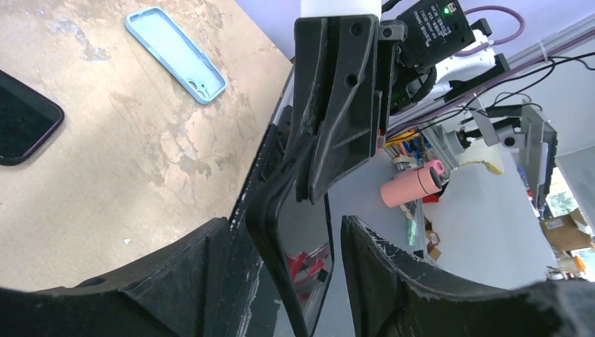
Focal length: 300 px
For the fingers to line up with the light blue case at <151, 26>, the hand should shift 209 mm left.
The remaining forward travel before the fingers are even with the phone at <31, 116> is 145 mm.
Measured left/right from the fingertips, the phone at <31, 116> sits 245 mm left.
Only counting the approach direction, the light blue case is forward of the fingertip plane by 365 mm.
